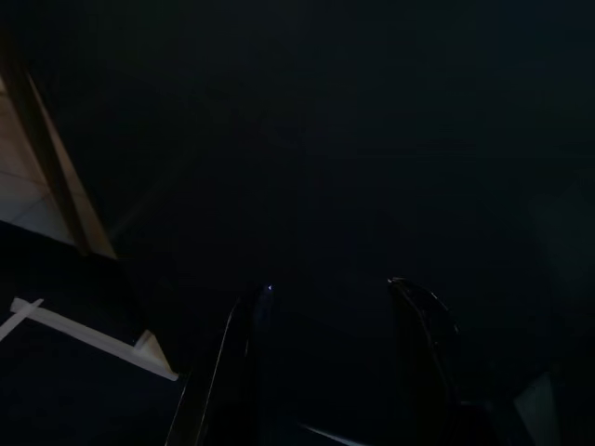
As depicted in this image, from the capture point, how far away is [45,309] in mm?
868

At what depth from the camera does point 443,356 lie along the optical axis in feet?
0.241

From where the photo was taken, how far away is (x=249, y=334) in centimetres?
8.3

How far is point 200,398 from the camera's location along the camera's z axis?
7.0 cm

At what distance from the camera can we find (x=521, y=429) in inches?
2.42

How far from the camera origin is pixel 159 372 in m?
0.816

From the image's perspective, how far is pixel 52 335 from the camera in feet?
2.815

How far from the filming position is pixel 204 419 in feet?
0.216

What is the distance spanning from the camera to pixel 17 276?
2.879 feet
